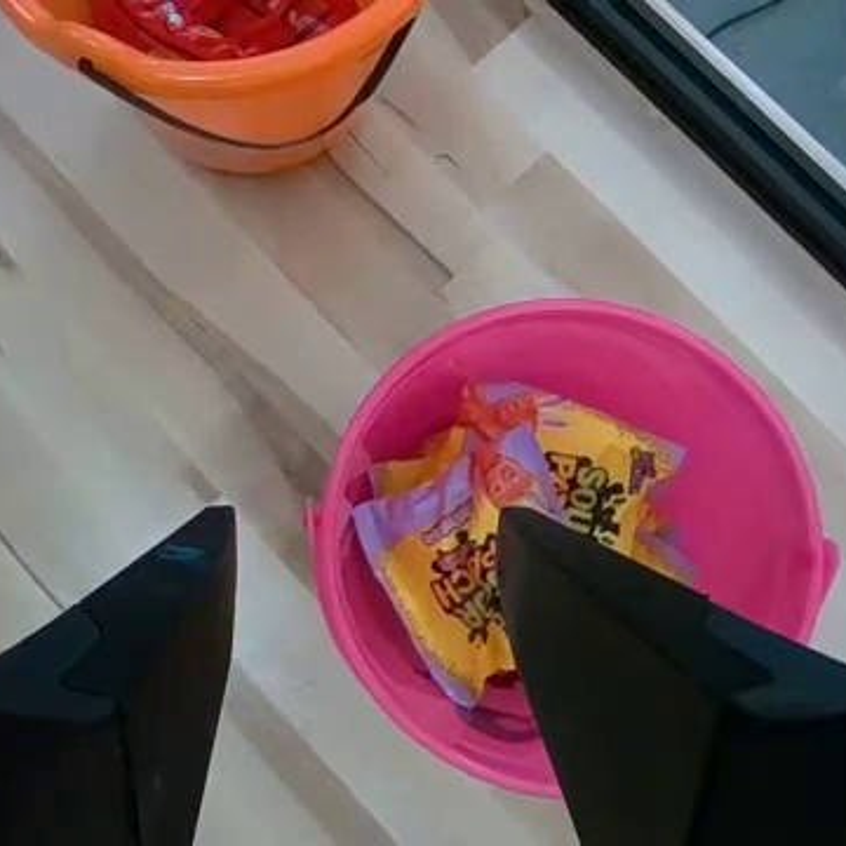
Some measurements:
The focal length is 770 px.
[request] Determine whether a 6.5 cm forward translation of the gripper leaves the fingertips short of the point level with the pink bucket at pixel (595, 351).
a) No b) Yes
[reply] b
[request] For the gripper to back away from the orange bucket at pixel (247, 116), is the correct image-space direction up or down?
a) down b) up
[reply] a
[request] The pink bucket at pixel (595, 351): which way does the orange bucket at pixel (247, 116) have to move to get there, right or left?
a) left b) right
[reply] b
[request] Moving the gripper 6.6 cm ahead, are its fingertips left short of the orange bucket at pixel (247, 116)?
a) No b) Yes
[reply] b
[request] On screen, relative to the orange bucket at pixel (247, 116), is the pink bucket at pixel (595, 351) up or down?
a) down b) up
[reply] a
